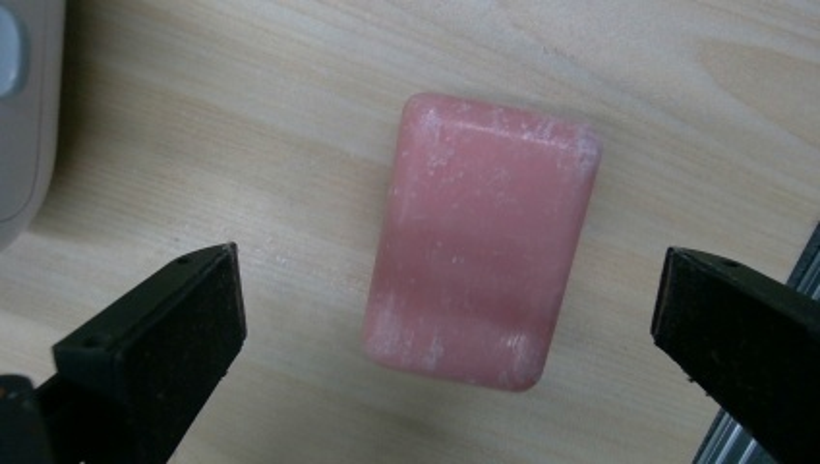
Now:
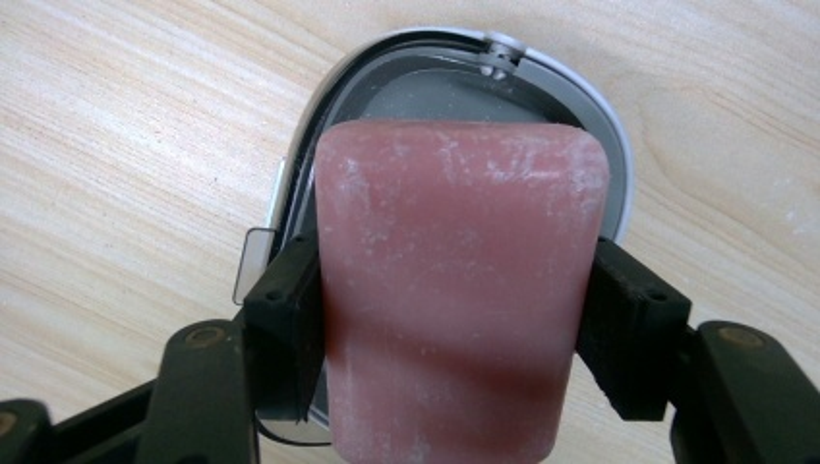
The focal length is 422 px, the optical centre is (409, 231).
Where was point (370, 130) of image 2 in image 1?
moved
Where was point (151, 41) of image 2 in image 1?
out of view
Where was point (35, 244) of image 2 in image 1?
out of view
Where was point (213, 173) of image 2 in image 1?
out of view
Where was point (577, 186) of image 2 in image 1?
moved
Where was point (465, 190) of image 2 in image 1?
moved
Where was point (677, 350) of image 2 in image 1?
on the gripper
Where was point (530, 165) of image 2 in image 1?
moved
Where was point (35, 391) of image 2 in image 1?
out of view
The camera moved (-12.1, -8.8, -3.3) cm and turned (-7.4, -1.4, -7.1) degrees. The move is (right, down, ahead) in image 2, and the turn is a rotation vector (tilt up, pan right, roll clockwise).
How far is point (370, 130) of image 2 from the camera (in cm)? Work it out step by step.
In image 1: it moved, so can't triangulate
Estimated depth ≈ 7.2 cm
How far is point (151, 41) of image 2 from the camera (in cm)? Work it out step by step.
In image 1: out of view, so can't triangulate
Estimated depth ≈ 15.3 cm
